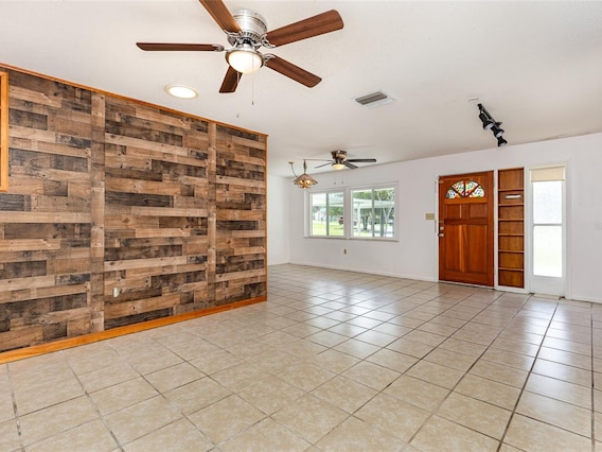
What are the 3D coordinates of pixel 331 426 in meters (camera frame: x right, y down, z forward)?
(0.18, 1.20, 1.83)

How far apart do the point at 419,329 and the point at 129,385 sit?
2.91 m

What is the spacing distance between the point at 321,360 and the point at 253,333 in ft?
3.06

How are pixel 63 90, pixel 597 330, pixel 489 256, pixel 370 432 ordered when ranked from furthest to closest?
1. pixel 489 256
2. pixel 597 330
3. pixel 63 90
4. pixel 370 432

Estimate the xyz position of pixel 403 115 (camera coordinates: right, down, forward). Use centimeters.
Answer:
(128, -139, 386)

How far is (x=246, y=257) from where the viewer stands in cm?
445

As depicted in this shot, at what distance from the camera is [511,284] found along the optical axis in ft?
18.0

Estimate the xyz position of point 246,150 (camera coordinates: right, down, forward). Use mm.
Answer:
(-805, -1114, 4449)

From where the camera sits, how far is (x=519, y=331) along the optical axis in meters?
3.48

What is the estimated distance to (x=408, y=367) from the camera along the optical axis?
8.48ft

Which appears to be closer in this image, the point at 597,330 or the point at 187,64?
the point at 187,64

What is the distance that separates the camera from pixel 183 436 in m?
1.71

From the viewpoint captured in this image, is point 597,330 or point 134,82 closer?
point 134,82

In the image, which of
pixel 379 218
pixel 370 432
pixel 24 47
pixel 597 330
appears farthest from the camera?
pixel 379 218

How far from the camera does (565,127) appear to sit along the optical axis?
4420 mm

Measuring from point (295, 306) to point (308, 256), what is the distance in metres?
4.28

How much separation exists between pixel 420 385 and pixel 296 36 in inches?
100

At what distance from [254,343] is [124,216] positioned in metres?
1.96

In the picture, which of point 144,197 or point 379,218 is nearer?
point 144,197

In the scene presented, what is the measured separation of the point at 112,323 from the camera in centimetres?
319

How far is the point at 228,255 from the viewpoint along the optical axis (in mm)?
4214

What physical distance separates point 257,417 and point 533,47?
3.34 meters

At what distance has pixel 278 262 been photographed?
29.5ft
